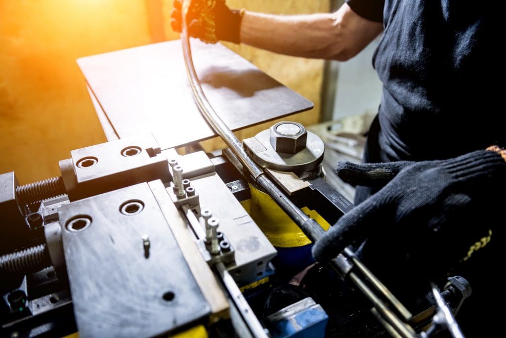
**Question:** Next, the distance between the curved metal tube at (x=238, y=146) and the silver machine part at (x=285, y=159). In cm, please. Leave out the unit.
**Answer:** 9.3

**Question:** which one is more distant the curved metal tube at (x=238, y=146) or the metal die block at (x=235, y=229)
**Answer:** curved metal tube

**Question:** Is the large hex nut nearer the camera than the metal pin at (x=213, y=235), or is it the reverse?
**Answer:** metal pin

**Question:** For the log: distance between the large hex nut at (x=288, y=137) and the metal screw thread at (x=40, y=190)? In cm, please. Leave out the unit.
**Answer:** 37.3

**Question:** How far back from the silver machine part at (x=285, y=159) is the spot at (x=126, y=117) along the optical axis? In cm, please. Leave out the unit.
**Answer:** 20.4

